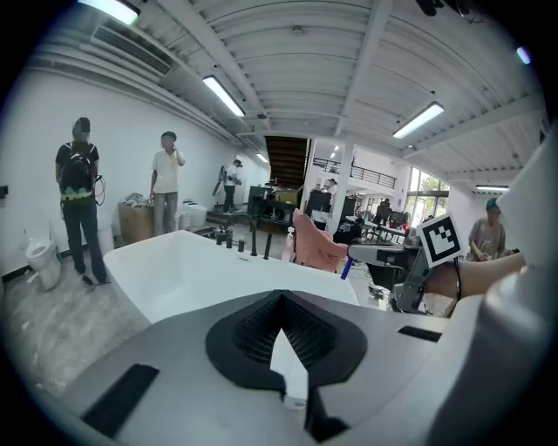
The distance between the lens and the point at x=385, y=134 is 7.1ft.
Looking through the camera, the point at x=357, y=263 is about 7.9ft away.
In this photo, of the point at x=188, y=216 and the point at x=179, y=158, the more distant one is the point at x=188, y=216.
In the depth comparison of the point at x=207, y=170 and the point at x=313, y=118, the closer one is the point at x=313, y=118.
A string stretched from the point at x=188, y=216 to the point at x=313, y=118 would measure 11.7ft.
